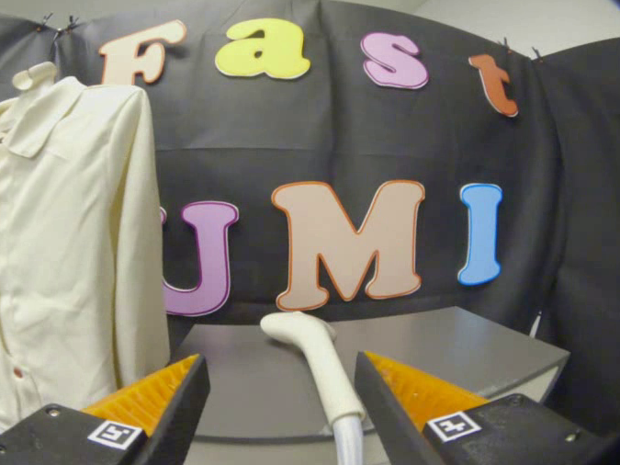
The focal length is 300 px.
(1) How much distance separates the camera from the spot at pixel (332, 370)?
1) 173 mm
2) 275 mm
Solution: 2
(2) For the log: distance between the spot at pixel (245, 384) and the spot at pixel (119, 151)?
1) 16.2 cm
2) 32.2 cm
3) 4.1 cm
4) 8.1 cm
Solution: 2
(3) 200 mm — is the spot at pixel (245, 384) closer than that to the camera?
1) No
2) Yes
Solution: 1
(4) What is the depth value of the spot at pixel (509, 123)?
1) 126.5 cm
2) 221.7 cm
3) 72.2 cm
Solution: 3
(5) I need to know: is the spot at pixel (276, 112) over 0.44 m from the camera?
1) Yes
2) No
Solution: 1
